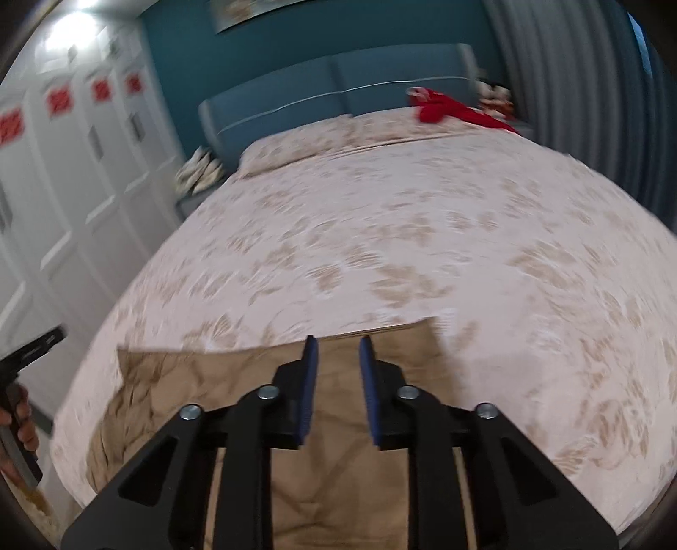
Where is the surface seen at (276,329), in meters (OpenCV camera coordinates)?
(-0.097, 0.086, 0.394)

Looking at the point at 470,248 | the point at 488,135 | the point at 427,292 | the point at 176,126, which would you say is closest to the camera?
the point at 427,292

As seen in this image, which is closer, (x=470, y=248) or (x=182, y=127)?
(x=470, y=248)

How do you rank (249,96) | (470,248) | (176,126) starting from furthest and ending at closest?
(176,126) → (249,96) → (470,248)

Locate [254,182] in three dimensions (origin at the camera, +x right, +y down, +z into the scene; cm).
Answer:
(-41.8, -45.7, 119.3)

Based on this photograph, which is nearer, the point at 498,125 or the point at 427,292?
the point at 427,292

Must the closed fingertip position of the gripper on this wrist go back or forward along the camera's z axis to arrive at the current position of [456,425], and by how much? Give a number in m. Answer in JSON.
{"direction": "back", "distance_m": 0.067}

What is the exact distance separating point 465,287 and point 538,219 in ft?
0.96

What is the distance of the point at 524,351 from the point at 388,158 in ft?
3.02

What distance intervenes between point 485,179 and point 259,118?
4.738 feet

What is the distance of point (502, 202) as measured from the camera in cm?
52.1

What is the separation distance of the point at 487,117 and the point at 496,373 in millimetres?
1474

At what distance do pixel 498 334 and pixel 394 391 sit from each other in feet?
0.90

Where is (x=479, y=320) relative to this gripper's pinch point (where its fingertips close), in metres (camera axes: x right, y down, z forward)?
(0.185, 0.023, 0.176)

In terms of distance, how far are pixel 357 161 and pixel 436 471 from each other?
110.7cm

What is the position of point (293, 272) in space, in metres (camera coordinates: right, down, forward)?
(-0.088, -0.005, 0.504)

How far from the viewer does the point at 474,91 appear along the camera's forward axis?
1.28m

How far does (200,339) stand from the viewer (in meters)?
0.42

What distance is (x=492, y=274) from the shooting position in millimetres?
359

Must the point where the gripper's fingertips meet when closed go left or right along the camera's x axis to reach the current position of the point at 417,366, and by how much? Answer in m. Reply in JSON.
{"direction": "right", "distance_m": 0.077}

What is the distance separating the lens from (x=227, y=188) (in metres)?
1.30

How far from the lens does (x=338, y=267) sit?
0.48 metres

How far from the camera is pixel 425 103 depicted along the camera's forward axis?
116.6 cm

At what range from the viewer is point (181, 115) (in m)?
1.54

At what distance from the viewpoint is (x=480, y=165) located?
732 millimetres

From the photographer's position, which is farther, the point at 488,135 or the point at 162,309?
the point at 488,135

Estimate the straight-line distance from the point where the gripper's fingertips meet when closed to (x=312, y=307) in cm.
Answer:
28.6
